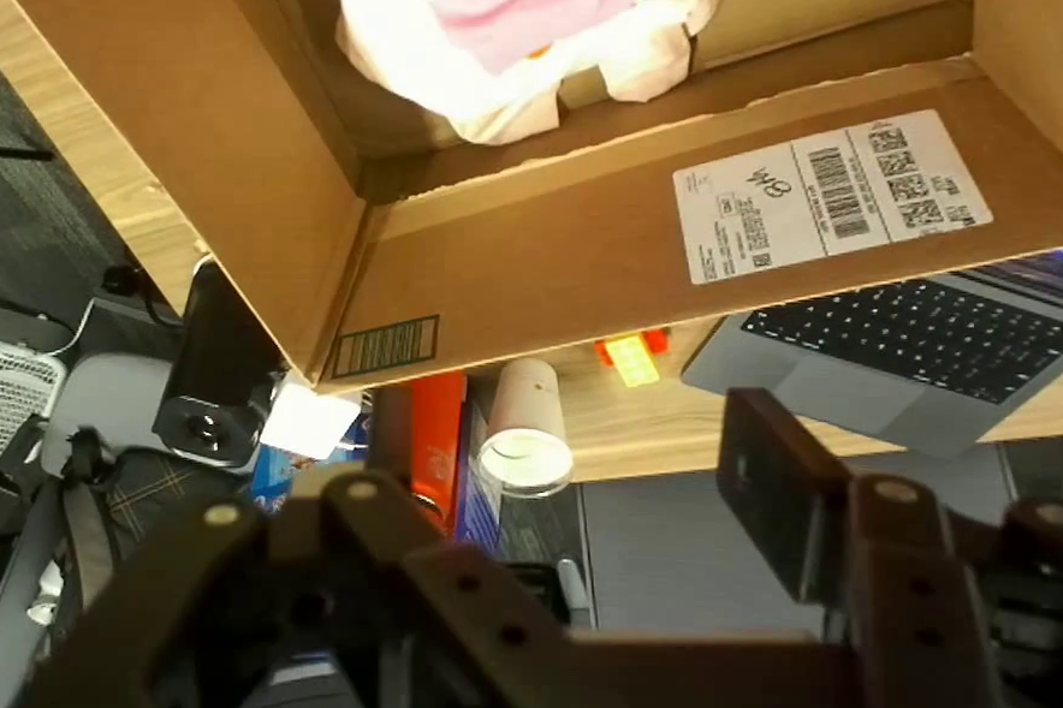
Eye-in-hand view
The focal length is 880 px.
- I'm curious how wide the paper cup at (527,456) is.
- 75 millimetres
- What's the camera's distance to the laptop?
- 853 millimetres
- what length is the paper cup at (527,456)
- 141 millimetres
